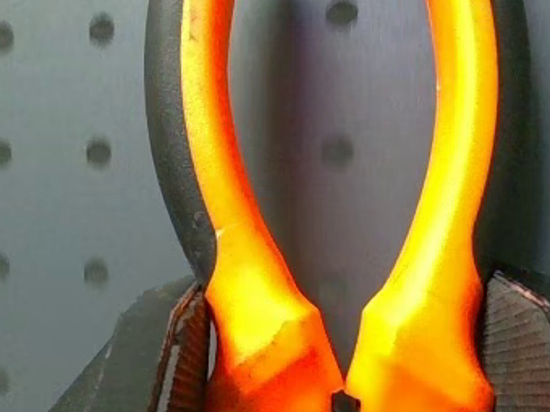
Which is the more distant of point 57,63 and point 259,280? point 57,63
depth of point 251,118 12.0 cm
Is point 175,348 less than 20 cm out from the lens? yes
Identify whichever of point 59,323 and point 283,403 lies farther from the camera. point 59,323
